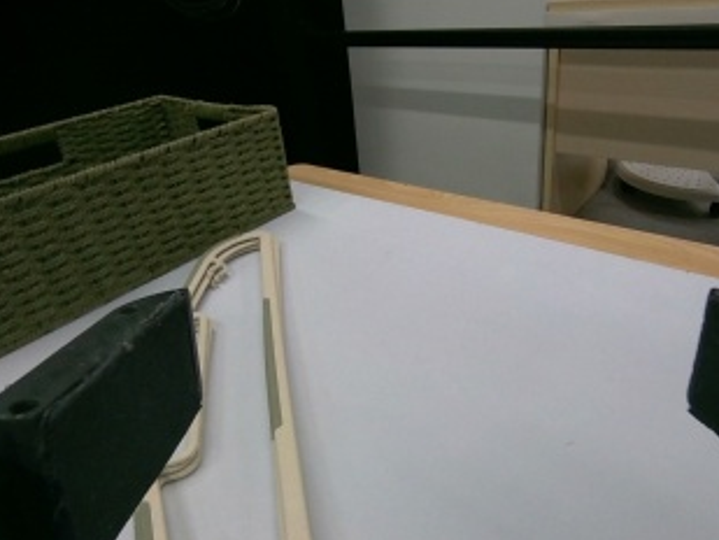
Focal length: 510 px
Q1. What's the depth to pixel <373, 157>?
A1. Approximately 1.900 m

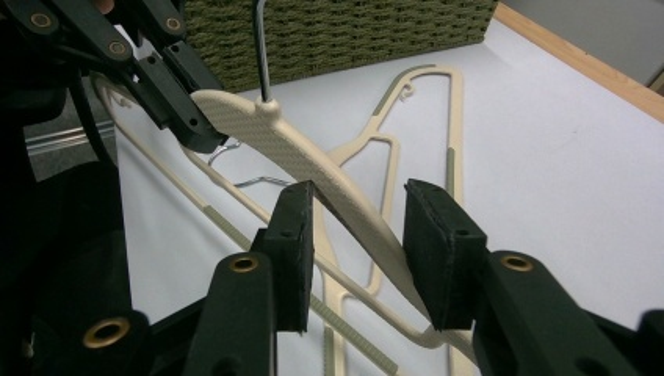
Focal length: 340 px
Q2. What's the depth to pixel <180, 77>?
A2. Approximately 0.129 m

